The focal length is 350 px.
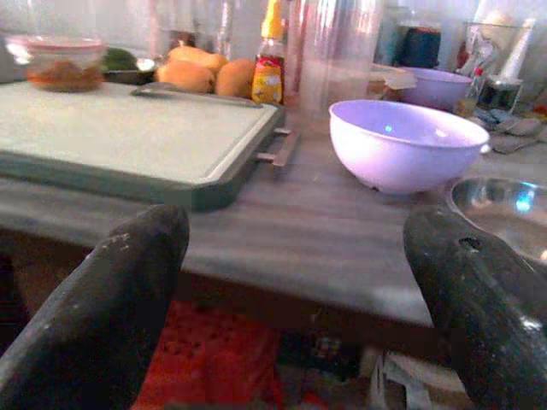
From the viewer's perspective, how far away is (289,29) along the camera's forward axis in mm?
479

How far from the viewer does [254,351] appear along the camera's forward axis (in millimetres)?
488

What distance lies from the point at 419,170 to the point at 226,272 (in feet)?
0.547

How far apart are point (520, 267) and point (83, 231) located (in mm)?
257

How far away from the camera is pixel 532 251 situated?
10.32 inches

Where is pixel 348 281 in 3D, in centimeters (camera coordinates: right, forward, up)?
(4.6, 22.4, -4.9)

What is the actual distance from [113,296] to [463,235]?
0.074 metres

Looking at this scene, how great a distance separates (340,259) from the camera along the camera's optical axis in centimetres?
24.2

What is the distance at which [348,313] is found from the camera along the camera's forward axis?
21.8 centimetres

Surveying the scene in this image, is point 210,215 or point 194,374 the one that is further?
point 194,374

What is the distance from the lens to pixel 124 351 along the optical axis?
0.205 feet

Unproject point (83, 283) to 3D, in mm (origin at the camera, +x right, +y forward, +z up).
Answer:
(-34, 60, -13)

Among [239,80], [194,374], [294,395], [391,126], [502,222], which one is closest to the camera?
[502,222]

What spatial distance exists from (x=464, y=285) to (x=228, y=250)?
0.184 m

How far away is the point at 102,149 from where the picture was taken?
312 millimetres

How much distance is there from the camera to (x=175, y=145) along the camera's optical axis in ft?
1.103

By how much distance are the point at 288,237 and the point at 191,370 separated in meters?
0.281

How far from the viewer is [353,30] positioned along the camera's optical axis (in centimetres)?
42.7

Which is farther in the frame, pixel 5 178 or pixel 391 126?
pixel 391 126

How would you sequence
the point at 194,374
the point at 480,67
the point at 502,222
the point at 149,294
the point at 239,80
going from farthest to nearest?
1. the point at 480,67
2. the point at 239,80
3. the point at 194,374
4. the point at 502,222
5. the point at 149,294

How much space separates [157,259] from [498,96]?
2.479 ft

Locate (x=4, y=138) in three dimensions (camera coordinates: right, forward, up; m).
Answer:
(-0.249, 0.315, 0.062)
